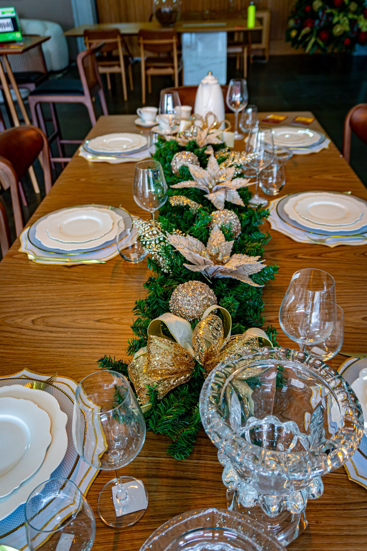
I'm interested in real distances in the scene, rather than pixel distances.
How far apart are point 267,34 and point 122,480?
305 inches

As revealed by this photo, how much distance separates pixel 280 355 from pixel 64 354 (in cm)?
43

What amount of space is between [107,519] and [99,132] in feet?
5.61

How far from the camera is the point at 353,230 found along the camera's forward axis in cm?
112

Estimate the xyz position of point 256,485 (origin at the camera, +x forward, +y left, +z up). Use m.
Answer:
(0.43, -0.08, -0.22)

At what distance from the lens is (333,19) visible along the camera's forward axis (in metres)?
6.23

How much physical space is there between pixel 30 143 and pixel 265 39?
6537mm

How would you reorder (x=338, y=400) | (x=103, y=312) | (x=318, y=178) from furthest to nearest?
(x=318, y=178) → (x=103, y=312) → (x=338, y=400)

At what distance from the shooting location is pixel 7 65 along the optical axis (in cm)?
331

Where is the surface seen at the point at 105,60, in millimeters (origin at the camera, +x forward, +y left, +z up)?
(5504, 1056, 2893)

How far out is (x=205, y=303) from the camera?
2.32ft

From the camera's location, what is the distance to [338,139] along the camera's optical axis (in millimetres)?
3998

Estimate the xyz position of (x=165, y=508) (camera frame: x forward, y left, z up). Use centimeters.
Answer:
(53, 2, -30)

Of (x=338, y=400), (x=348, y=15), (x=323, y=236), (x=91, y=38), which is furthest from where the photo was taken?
(x=348, y=15)

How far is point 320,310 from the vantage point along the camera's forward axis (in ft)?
2.12

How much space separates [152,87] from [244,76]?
4.54ft

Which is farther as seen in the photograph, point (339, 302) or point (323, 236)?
point (323, 236)

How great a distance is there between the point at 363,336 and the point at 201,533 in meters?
0.52

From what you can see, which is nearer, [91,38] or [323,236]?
[323,236]

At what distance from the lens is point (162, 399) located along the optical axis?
0.60 meters

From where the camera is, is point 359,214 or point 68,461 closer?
point 68,461

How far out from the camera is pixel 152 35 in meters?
4.68

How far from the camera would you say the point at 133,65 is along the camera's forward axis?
7004 millimetres
